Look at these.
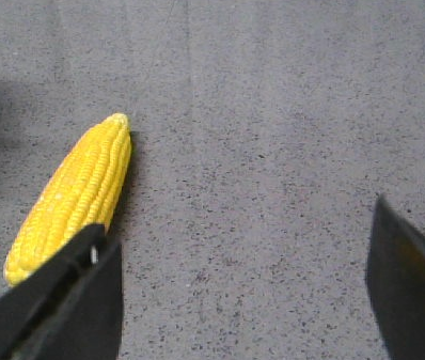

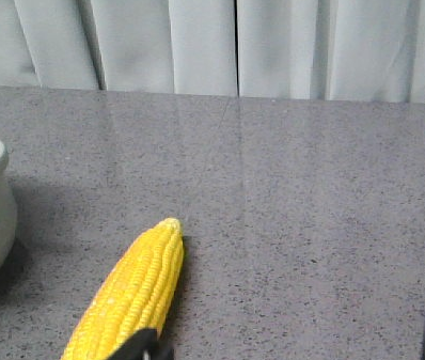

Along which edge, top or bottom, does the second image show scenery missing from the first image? top
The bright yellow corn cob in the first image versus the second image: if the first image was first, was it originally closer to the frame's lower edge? no
